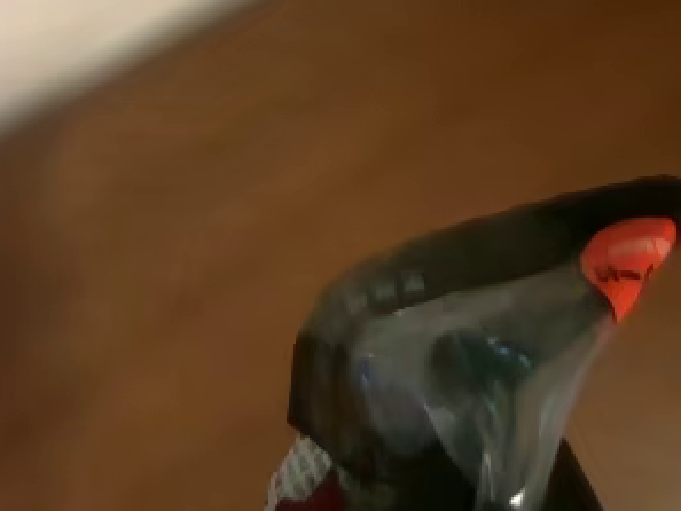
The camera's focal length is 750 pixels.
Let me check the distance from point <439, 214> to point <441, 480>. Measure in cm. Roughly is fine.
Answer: The Euclidean distance from point <439, 214> to point <441, 480> measures 23cm.
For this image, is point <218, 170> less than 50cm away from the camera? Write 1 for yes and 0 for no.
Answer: 1
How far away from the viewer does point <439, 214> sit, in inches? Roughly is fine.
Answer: Point <439, 214> lies at roughly 12in from the camera.
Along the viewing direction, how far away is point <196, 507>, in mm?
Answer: From the lens, point <196, 507> is about 280mm away.
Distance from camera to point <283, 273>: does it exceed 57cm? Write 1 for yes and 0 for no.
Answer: 0
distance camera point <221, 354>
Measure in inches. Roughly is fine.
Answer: From the lens, point <221, 354> is about 11in away.
